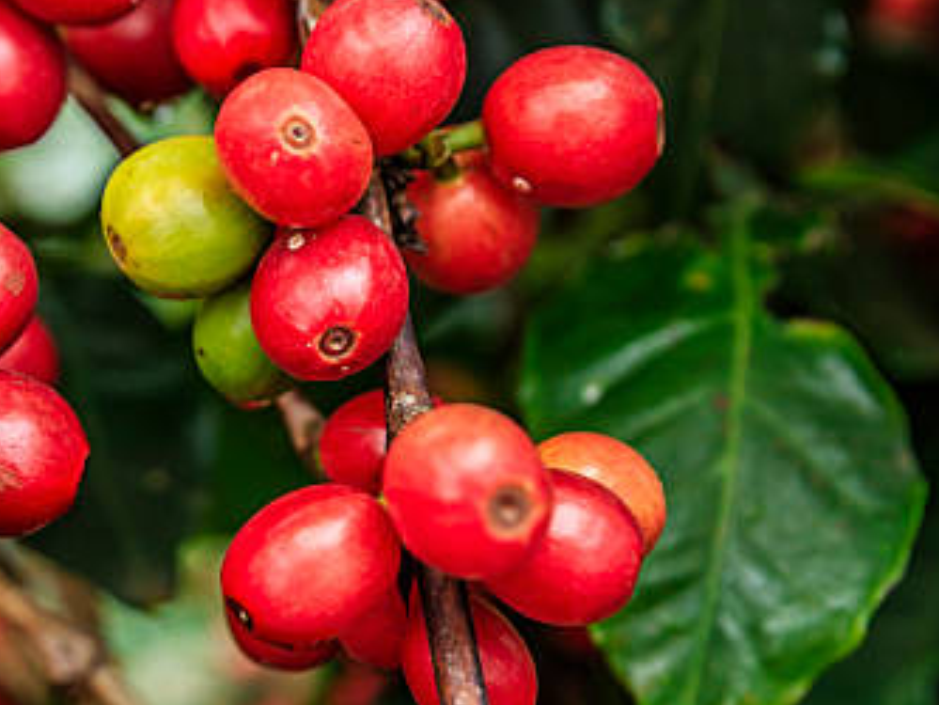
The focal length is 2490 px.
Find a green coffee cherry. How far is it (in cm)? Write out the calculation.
Position in the image: (179, 221)
Endpoints: (128, 159), (232, 283)
Apparent span = sqrt((232 - 128)**2 + (283 - 159)**2) = 162 px
True span ~ 1.3 cm
Depth = focal length * true span / apparent span = 2490 * 1.3 / 162 = 20.0 cm
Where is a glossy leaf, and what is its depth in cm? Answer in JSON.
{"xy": [731, 483], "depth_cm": 25.2}
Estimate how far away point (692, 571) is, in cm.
24.4
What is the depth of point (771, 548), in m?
0.247
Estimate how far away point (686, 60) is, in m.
0.281
